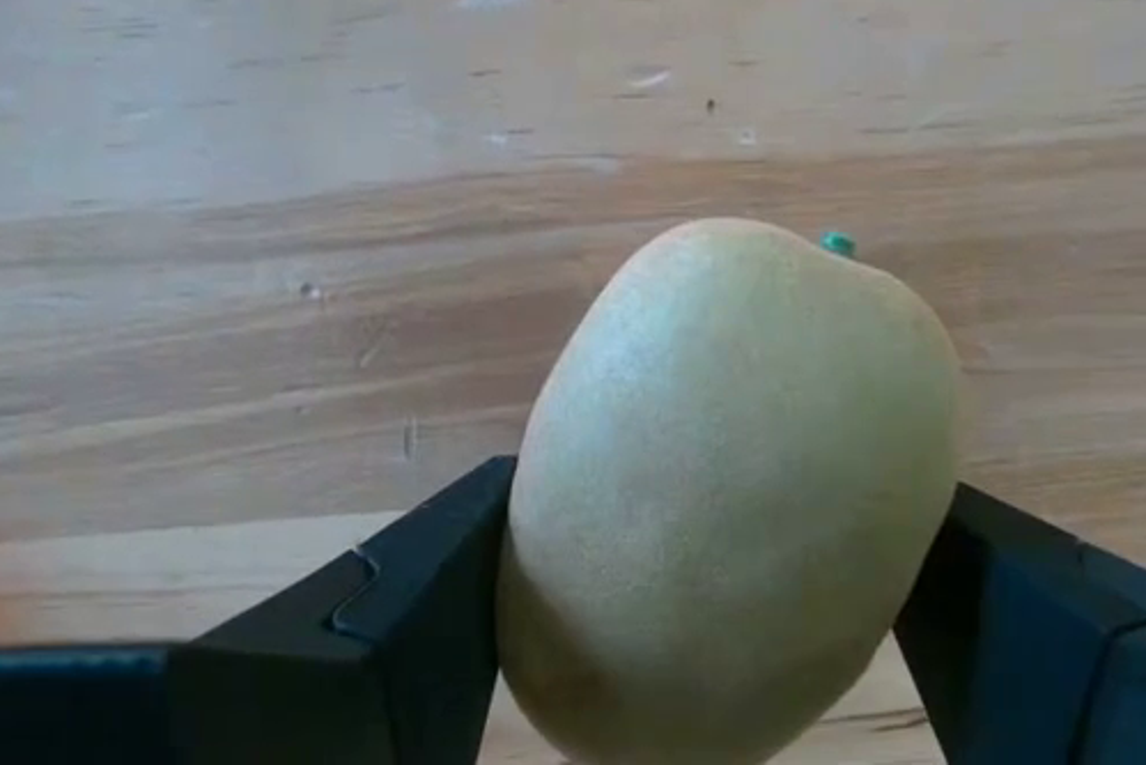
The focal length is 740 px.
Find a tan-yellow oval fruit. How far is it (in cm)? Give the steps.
Position in the image: (733, 490)
Endpoints: (529, 422), (903, 598)
Size in the image = sqrt((903 - 529)^2 + (598 - 422)^2) = 413 px
Actual size ≈ 4.5 cm
Depth = focal length * actual size / size in the image = 740 * 4.5 / 413 = 8.1 cm
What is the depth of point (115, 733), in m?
0.03
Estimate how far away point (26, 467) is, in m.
0.13
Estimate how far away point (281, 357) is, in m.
0.12
